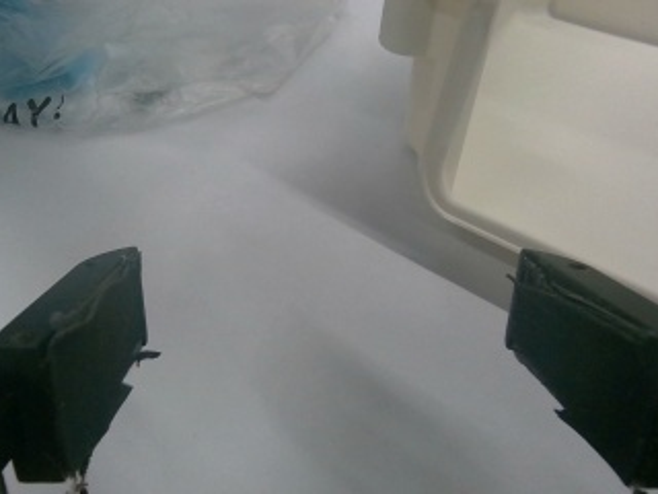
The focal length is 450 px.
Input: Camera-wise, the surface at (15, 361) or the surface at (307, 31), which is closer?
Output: surface at (15, 361)
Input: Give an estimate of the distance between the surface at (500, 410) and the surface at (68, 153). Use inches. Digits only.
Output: 8
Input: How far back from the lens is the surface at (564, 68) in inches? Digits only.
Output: 9
